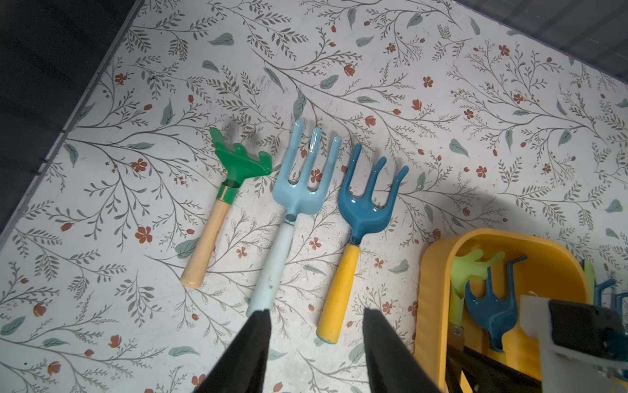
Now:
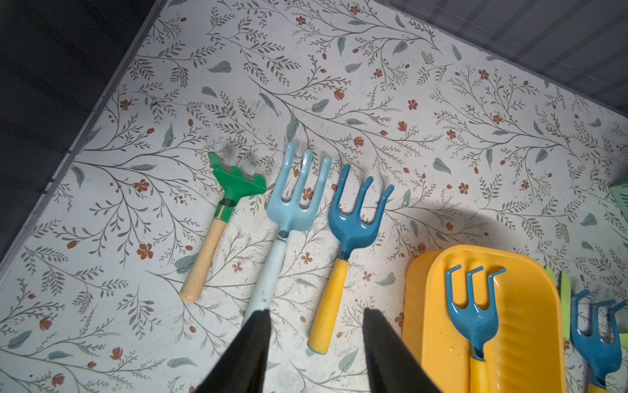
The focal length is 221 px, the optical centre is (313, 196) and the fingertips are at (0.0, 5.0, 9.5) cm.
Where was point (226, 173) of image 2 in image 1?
[230, 153]
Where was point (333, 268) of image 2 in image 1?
[343, 254]
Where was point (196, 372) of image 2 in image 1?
[199, 361]
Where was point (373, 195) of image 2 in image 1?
[386, 178]
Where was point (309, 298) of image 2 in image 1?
[318, 286]
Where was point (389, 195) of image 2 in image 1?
[402, 178]
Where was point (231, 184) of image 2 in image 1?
[235, 164]
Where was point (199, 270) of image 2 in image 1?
[201, 255]
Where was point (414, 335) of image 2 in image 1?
[430, 324]
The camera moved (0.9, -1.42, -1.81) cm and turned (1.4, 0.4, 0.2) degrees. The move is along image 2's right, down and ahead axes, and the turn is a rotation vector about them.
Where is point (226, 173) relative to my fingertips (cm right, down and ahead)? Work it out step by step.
Same point in image 1: (230, 153)
Lens distortion: small
Without the rotation = (230, 153) rotated by (-1.4, -0.4, -0.2) degrees = (228, 159)
Parallax in y = 159 - 173 = -14 px
Pixels from centre = 159 - 196 = -37 px
Depth = (focal length × move down - pixels from centre × move ahead) / parallax = (221 × (-1.42) - (-37) × (-1.81)) / (-14) = (-313.82 - 66.97) / (-14) = -380.79 / (-14) = 27.2 cm
Right of the camera ≈ -10.7 cm
Down from the camera ≈ -2.6 cm
From the fingertips = (right, down, depth) - fingertips = (-10.7, -2.6, 27.2) - (0.0, 5.0, 9.5) = (-10.7, -7.6, 17.7) cm
If I closed now, would that point be between the fingertips? no
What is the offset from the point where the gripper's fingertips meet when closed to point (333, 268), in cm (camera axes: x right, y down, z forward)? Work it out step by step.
Same point in image 1: (343, 254)
Lens distortion: small
Without the rotation = (343, 254) rotated by (-1.4, -0.4, -0.2) degrees = (342, 260)
Parallax in x = 342 - 333 = 9 px, too small to triangulate
Depth ≈ 27.4 cm
Right of the camera ≈ 2.5 cm
Down from the camera ≈ 8.4 cm
From the fingertips = (right, down, depth) - fingertips = (2.5, 8.4, 27.4) - (0.0, 5.0, 9.5) = (2.5, 3.4, 17.9) cm
If I closed now, would that point be between the fingertips? no
